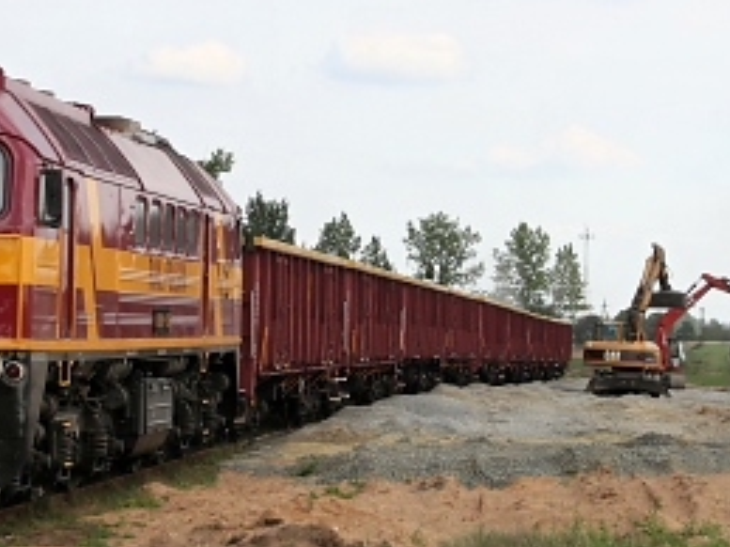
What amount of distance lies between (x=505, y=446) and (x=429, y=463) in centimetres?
374

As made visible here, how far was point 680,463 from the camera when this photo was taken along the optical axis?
2325 cm

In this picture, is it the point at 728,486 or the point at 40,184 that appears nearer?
the point at 40,184

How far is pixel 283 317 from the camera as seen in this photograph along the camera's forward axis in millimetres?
29713

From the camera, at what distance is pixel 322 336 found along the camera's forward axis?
110 ft

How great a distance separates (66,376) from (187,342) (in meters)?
5.25

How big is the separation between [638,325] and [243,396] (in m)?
28.5

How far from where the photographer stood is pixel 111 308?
18535 mm

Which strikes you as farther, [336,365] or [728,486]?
[336,365]

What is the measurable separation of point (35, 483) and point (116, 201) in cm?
300

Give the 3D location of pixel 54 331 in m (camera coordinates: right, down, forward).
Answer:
(-2.80, 0.52, 16.58)

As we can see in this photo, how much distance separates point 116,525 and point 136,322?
9.01 feet

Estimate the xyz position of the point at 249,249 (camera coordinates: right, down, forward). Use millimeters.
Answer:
(-1748, -365, 27640)

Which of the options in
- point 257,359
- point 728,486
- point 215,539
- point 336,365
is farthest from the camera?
point 336,365

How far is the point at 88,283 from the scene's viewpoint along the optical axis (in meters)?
17.7

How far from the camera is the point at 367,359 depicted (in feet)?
126

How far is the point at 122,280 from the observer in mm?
18960

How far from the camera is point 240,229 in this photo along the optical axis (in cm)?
2636

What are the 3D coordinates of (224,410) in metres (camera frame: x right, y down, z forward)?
(-2.02, 1.96, 26.31)

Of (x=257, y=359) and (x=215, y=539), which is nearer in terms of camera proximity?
(x=215, y=539)

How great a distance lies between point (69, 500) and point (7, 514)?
1.61 meters

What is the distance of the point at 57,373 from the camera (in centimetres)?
1675

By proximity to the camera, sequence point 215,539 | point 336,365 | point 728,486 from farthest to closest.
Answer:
point 336,365 → point 728,486 → point 215,539
